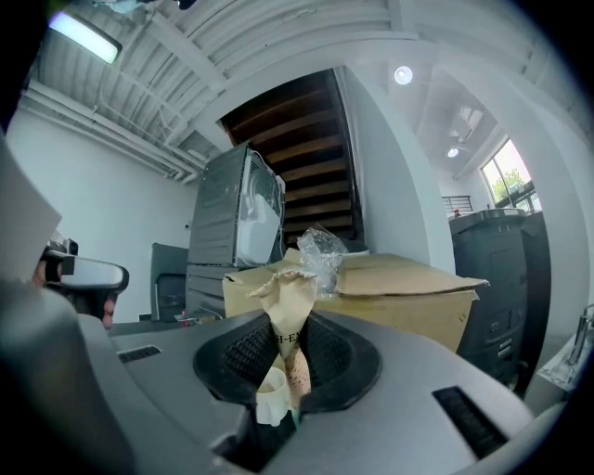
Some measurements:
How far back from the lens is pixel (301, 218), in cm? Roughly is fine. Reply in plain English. Along the camera's viewing axis, pixel (301, 218) is 217 centimetres out.
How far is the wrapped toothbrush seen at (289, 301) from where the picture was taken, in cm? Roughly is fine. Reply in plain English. The wrapped toothbrush seen at (289, 301) appears at a camera distance of 9 centimetres.
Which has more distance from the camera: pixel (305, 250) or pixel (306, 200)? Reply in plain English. Depth comparison of pixel (306, 200) and pixel (305, 250): the farther is pixel (306, 200).
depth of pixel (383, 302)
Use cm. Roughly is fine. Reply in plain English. Measured from the camera, pixel (383, 302) is 17 centimetres away.
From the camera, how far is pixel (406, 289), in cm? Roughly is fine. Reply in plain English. The camera sees pixel (406, 289) at a depth of 17 centimetres.
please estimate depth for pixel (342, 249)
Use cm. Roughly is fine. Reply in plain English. The camera sees pixel (342, 249) at a depth of 40 centimetres.
